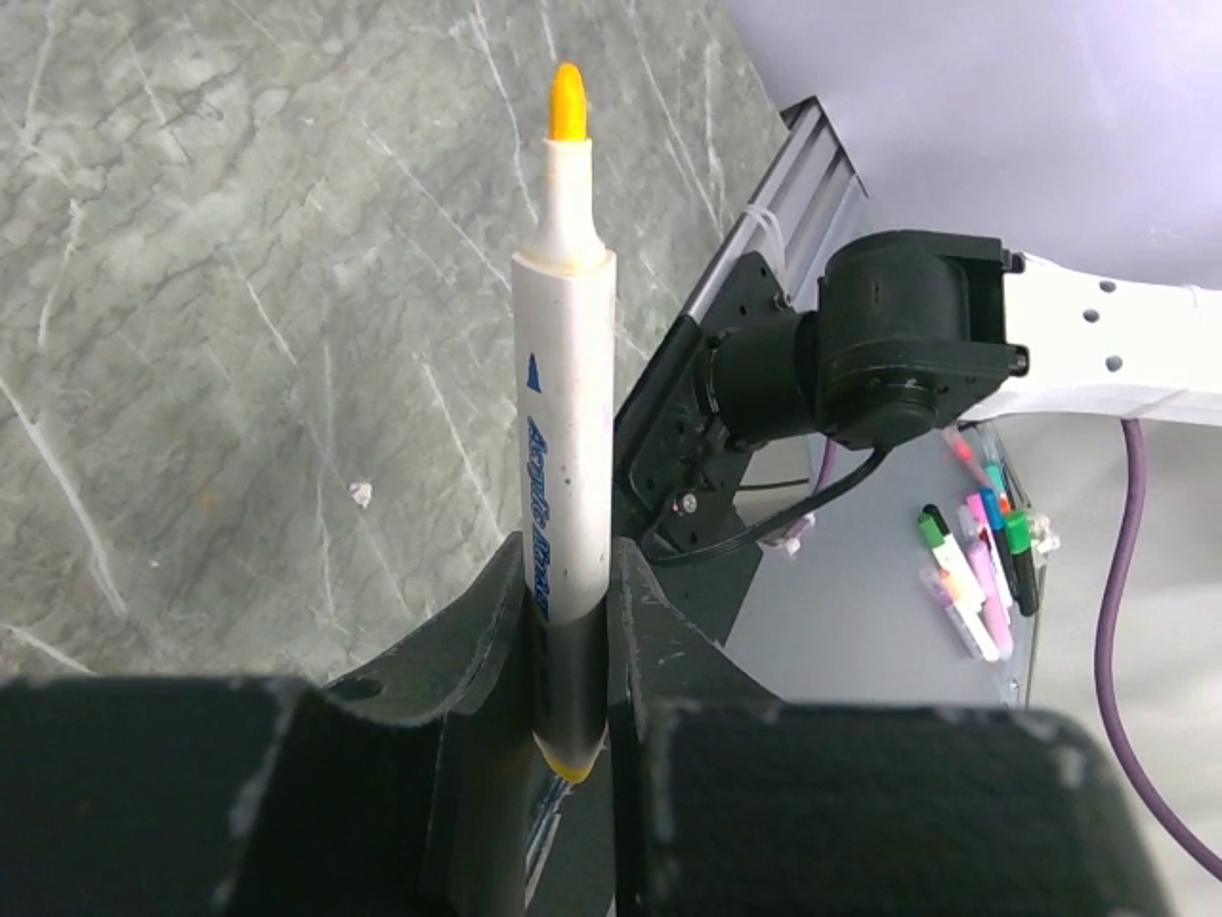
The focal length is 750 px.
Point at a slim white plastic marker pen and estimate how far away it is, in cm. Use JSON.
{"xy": [566, 266], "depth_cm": 8.4}
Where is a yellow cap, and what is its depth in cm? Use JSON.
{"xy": [566, 86], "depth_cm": 7.7}
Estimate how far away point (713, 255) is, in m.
0.447
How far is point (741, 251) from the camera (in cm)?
46.6
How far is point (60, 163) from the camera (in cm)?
21.4
